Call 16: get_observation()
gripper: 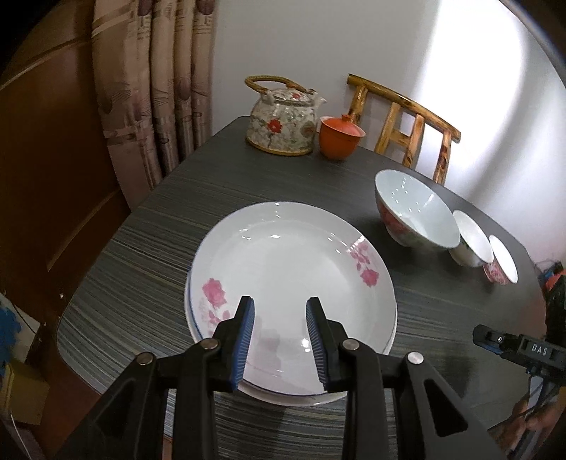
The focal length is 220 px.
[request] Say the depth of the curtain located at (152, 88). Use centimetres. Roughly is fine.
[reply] 43 cm
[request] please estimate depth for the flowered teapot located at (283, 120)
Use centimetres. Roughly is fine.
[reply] 31 cm
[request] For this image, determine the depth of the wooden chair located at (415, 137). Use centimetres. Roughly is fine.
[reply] 50 cm
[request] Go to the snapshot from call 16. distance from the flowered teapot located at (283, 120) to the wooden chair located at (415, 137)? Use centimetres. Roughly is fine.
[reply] 46 cm
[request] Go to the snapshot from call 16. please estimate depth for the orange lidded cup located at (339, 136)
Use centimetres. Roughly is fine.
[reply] 33 cm
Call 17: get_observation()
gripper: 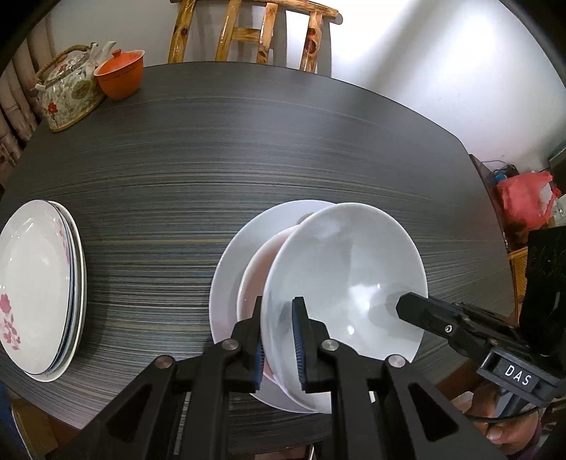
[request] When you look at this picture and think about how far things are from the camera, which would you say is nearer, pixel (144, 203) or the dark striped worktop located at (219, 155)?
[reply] pixel (144, 203)
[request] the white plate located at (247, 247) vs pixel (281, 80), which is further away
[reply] pixel (281, 80)
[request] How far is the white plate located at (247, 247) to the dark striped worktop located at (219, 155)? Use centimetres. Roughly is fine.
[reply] 14 cm
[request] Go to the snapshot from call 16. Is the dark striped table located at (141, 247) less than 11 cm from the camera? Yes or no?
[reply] no
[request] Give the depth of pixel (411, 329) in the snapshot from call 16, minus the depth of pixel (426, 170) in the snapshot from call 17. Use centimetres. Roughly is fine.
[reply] -13 cm
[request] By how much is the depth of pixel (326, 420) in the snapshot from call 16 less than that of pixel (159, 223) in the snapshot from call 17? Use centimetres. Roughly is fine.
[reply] 5 cm
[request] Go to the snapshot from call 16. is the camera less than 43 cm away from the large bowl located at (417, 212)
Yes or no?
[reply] yes
